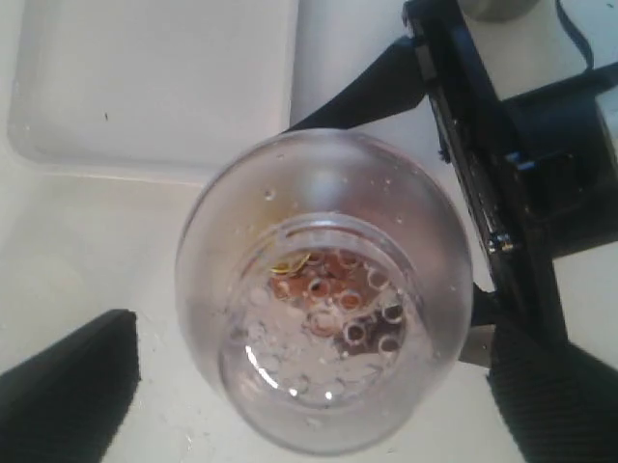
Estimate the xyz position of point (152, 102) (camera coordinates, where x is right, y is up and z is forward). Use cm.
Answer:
(-10.3, 7.1, 31.7)

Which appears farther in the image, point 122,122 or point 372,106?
point 122,122

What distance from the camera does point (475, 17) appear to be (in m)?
0.301

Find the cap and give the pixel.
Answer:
(240,241)

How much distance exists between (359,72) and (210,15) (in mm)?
107

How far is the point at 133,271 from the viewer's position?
1.037 feet

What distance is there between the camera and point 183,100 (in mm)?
315

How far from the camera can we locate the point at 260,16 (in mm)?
314

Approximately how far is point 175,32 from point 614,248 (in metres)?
0.304

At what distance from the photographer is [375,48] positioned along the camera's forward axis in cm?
30.6

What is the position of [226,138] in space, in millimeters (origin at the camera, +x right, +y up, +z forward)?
(-53, 47, 310)

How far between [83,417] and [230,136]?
9.20 inches

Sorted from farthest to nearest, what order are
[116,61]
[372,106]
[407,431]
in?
[116,61] → [407,431] → [372,106]

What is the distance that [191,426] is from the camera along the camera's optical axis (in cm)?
31.1

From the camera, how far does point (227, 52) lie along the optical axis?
314 mm

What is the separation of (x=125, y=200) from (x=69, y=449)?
0.809ft

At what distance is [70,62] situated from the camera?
1.065 feet

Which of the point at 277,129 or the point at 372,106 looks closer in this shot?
the point at 372,106
